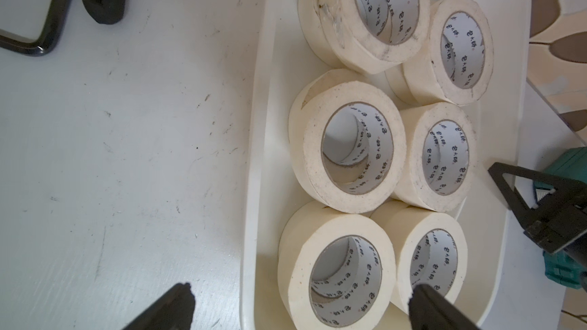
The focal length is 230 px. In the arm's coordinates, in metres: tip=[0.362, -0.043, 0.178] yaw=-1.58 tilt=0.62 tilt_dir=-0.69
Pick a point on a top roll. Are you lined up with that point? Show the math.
Top roll: at (375, 1)
Where the gripper would land if it went straight down: (239, 217)
Offset right in the picture ≈ 0.117 m
Offset up in the picture ≈ 0.202 m
Picture right, in the arm's axes = (cos(yaw), sin(yaw)) = (cos(-1.58), sin(-1.58)) = (-0.009, -1.000)
Picture up, in the arm's axes = (-sin(yaw), cos(yaw)) = (1.000, -0.009)
Move = offset right × picture right + offset up × picture up = 0.117 × (-0.009, -1.000) + 0.202 × (1.000, -0.009) = (0.201, -0.119) m
Goal = tip + move = (0.362, -0.043) + (0.201, -0.119) = (0.563, -0.162) m
Distance to move = √(0.201² + (-0.119)²) = 0.234 m
Lined up (within 0.02 m)? 0.234 ≥ 0.02, so no
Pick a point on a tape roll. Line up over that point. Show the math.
Tape roll: at (336, 280)
Where the gripper would land if it went straight down: (239, 217)
Offset right in the picture ≈ 0.095 m
Offset up in the picture ≈ -0.063 m
Picture right, in the arm's axes = (cos(yaw), sin(yaw)) = (cos(-1.58), sin(-1.58)) = (-0.009, -1.000)
Picture up, in the arm's axes = (-sin(yaw), cos(yaw)) = (1.000, -0.009)
Move = offset right × picture right + offset up × picture up = 0.095 × (-0.009, -1.000) + (-0.063) × (1.000, -0.009) = (-0.064, -0.094) m
Goal = tip + move = (0.362, -0.043) + (-0.064, -0.094) = (0.298, -0.137) m
Distance to move = √((-0.064)² + (-0.094)²) = 0.114 m
Lined up before the move (within 0.02 m)? 0.114 ≥ 0.02, so no
